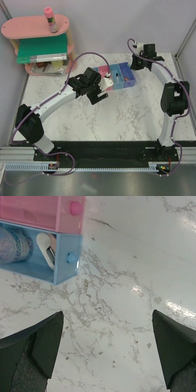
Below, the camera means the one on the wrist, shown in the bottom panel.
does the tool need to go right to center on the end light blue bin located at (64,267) No
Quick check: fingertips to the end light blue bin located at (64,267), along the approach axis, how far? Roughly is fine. Around 11 cm
